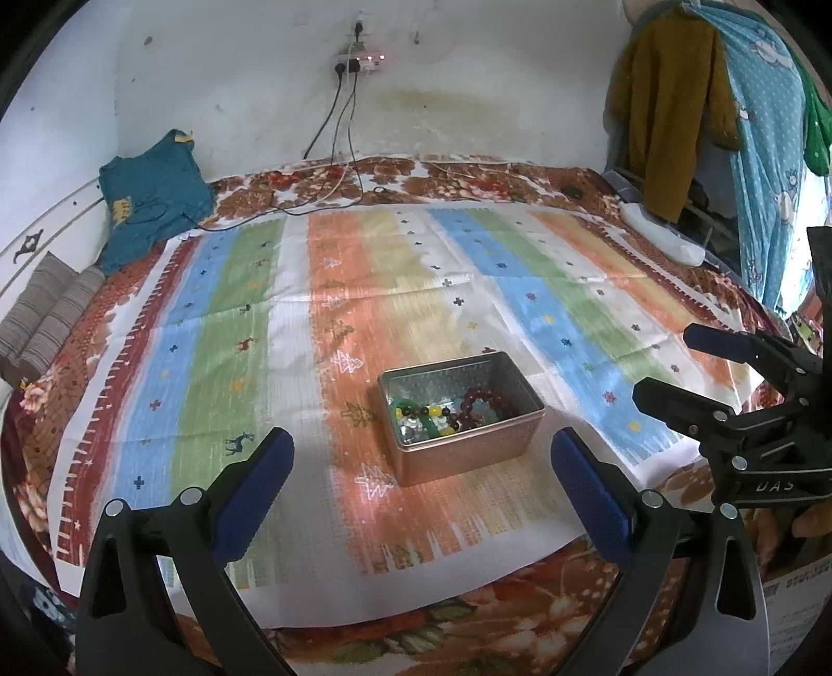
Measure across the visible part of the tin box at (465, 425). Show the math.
Real size ≈ 11.4 cm
Endpoints: (451, 360), (475, 469)
Size in pixels = √((475 − 451)² + (469 − 360)²) = 112 px
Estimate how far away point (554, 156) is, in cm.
114.5
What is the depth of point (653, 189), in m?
0.862
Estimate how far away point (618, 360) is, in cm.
43.8
